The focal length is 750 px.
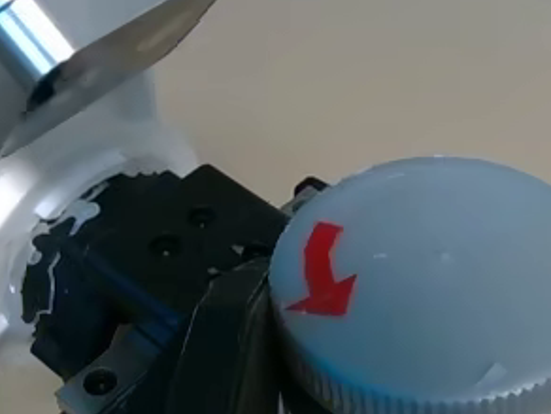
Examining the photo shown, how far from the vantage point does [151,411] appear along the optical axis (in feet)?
0.292

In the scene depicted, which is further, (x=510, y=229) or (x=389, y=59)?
(x=389, y=59)

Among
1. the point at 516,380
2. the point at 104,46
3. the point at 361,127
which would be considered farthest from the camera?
the point at 361,127

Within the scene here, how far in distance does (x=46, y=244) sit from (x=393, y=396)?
0.109m

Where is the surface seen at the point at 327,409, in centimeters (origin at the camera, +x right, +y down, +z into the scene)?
(0.7, 2.8, 10.2)

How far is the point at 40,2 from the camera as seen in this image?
119mm

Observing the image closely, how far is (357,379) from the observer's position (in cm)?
9.5

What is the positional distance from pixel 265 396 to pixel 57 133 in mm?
98

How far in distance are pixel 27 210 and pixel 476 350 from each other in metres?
0.118

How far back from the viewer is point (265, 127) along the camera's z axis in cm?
46.8

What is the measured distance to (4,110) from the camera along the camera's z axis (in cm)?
13.7

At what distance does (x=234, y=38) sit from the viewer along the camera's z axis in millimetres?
564

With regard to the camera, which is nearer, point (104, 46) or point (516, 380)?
point (516, 380)

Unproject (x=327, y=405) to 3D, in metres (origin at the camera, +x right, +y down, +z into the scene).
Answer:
(0.007, 0.027, 0.101)

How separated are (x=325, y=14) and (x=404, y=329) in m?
0.517

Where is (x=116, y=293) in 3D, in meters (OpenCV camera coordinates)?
(-0.033, 0.018, 0.161)

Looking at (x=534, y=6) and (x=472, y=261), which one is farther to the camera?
(x=534, y=6)

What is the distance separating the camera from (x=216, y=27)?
57.9 cm

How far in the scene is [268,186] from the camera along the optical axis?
0.422 meters

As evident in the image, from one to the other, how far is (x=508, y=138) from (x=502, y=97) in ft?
0.157

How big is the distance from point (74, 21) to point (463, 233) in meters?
0.068

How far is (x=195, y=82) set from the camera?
0.516 meters

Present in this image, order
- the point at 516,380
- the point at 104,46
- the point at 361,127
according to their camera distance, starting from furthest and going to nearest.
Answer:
the point at 361,127 > the point at 104,46 > the point at 516,380
